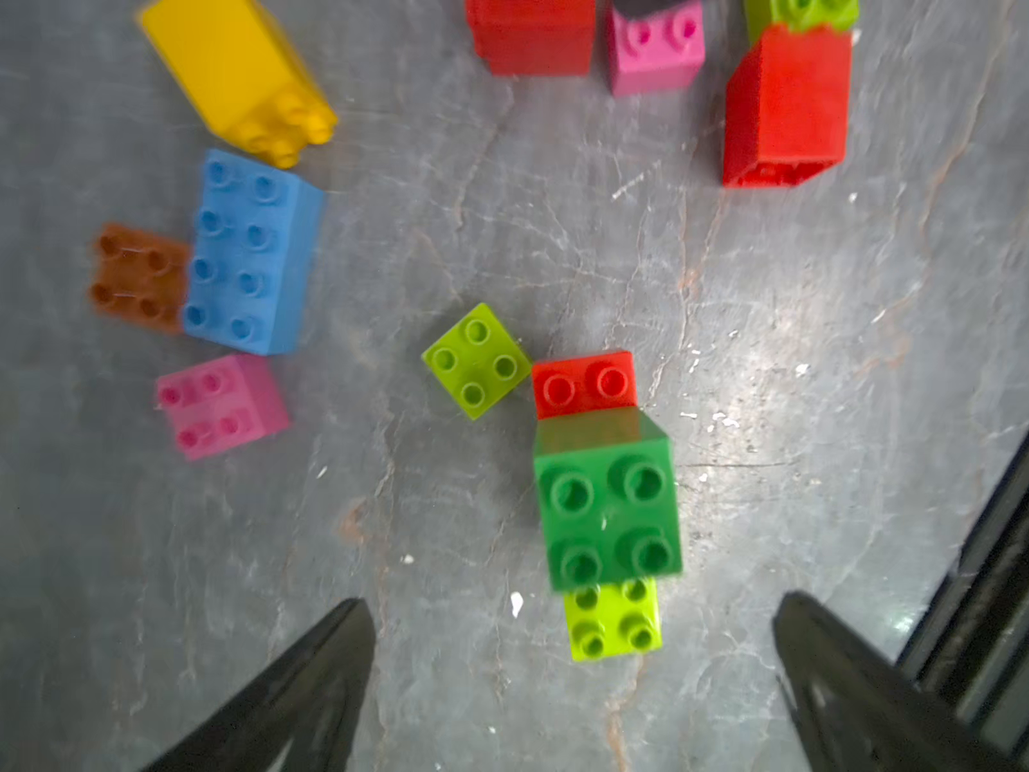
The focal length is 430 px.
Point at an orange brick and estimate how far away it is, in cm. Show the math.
Position in the image: (139, 276)
Edges: (129, 322), (152, 232)
Apparent span = sqrt((152 - 129)**2 + (322 - 232)**2) = 93 px
Real span ~ 3.2 cm
Depth = focal length * real span / apparent span = 430 * 3.2 / 93 = 14.8 cm
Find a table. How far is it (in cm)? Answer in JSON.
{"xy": [826, 401], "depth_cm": 19.8}
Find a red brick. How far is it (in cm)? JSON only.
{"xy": [533, 33], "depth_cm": 14.7}
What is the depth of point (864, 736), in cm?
7.0
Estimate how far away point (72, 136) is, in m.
0.169
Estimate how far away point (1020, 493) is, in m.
0.210
